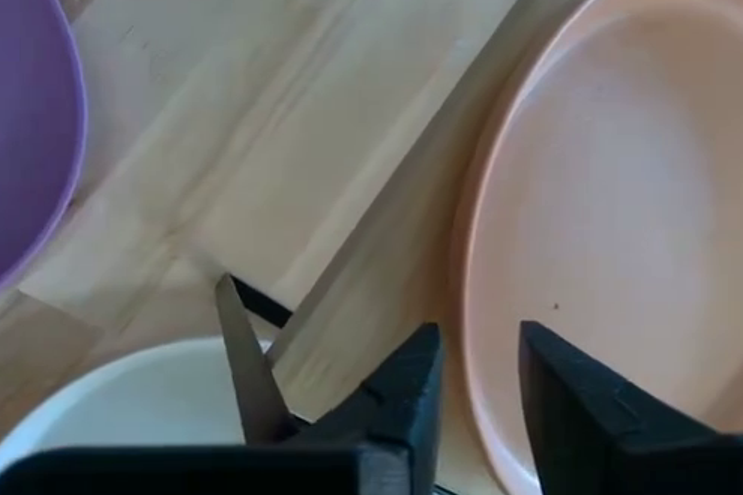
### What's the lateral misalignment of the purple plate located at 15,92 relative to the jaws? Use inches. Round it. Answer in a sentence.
For the fingers to line up with the purple plate located at 15,92, the hand should shift 7 in to the left.

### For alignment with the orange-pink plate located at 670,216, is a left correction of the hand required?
No.

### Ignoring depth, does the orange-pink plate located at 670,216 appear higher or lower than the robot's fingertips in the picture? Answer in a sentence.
In the picture, the orange-pink plate located at 670,216 appears higher than the robot's fingertips.

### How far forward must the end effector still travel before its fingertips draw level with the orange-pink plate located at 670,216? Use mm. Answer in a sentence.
The gripper's remaining advance to be level with the orange-pink plate located at 670,216 is 66 mm.

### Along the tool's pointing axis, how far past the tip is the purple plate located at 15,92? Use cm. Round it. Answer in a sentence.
Projected onto the approach axis, the distance from the fingertips to the purple plate located at 15,92 comes to 11 cm.

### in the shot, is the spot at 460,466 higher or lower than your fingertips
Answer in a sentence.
The spot at 460,466 is lower in the shot.

